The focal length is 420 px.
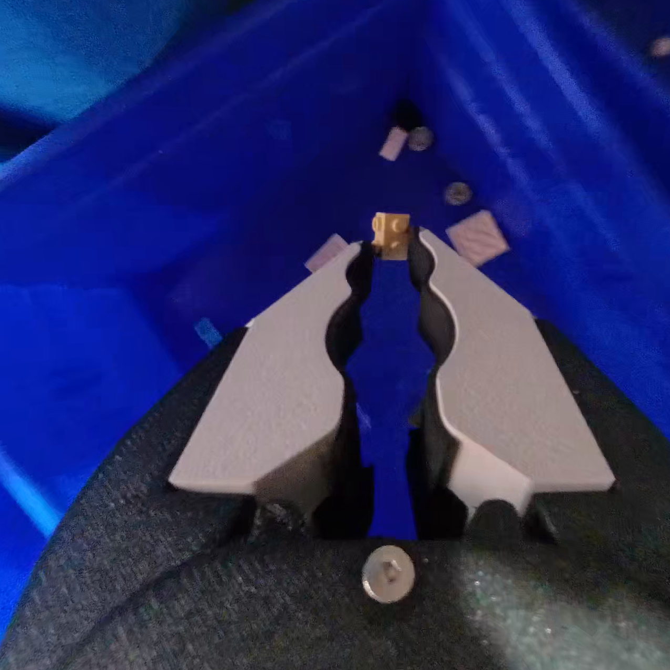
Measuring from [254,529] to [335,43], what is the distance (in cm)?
15.9

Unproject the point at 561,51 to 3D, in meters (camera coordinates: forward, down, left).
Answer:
(0.113, -0.087, -0.069)

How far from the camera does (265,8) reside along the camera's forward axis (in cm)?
12.0

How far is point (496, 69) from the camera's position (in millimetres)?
141

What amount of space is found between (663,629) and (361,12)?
0.175 meters

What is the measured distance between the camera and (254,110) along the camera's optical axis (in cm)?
15.9

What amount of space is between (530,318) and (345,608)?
6.8 cm

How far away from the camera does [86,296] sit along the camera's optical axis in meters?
0.207

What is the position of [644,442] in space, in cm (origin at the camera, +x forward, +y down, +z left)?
(6.6, 1.7, -5.1)

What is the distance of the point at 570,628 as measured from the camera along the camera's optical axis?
47 millimetres

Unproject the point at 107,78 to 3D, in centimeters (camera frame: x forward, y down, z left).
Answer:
(12.3, -7.5, 6.5)

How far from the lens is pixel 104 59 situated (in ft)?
0.378

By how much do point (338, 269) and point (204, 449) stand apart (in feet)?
0.189

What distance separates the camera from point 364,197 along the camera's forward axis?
0.724 feet

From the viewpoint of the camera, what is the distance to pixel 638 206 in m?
0.125

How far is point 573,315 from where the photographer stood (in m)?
0.204
